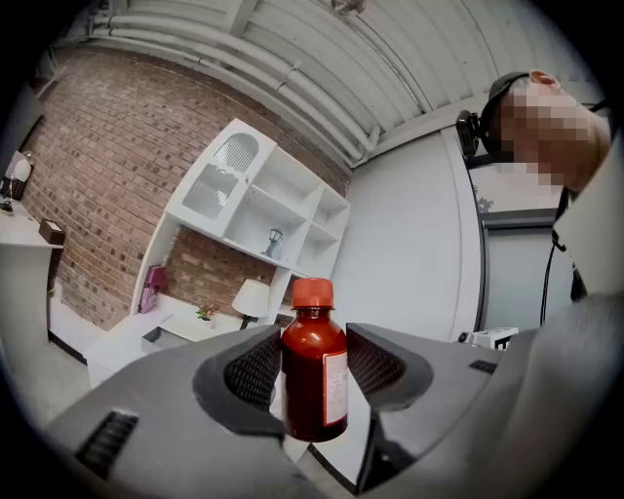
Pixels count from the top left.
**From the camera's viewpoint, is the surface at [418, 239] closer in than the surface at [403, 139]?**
yes

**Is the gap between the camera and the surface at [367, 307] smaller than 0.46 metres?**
no

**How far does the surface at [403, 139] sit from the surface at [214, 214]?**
about 1.699 metres

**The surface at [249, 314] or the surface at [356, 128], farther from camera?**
the surface at [356, 128]

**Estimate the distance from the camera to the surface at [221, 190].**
about 0.626 metres

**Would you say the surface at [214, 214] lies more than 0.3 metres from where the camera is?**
yes

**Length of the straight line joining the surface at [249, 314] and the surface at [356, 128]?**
about 1.593 metres

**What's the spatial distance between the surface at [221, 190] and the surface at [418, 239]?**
about 1.155 metres

